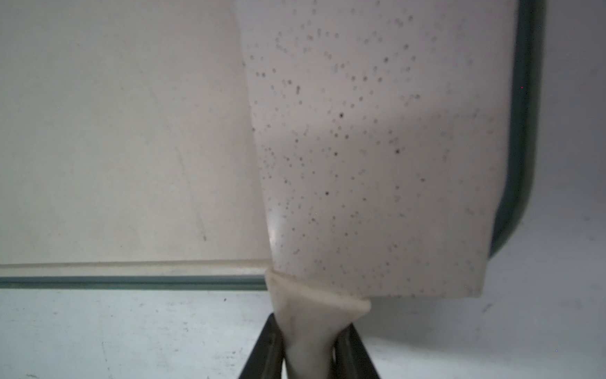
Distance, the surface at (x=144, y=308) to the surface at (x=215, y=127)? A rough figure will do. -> 10 cm.
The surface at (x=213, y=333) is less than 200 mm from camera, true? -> Yep.
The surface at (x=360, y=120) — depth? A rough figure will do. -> 7 cm.
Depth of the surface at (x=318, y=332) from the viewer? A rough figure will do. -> 7 cm.
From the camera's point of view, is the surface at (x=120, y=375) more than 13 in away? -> Nope.
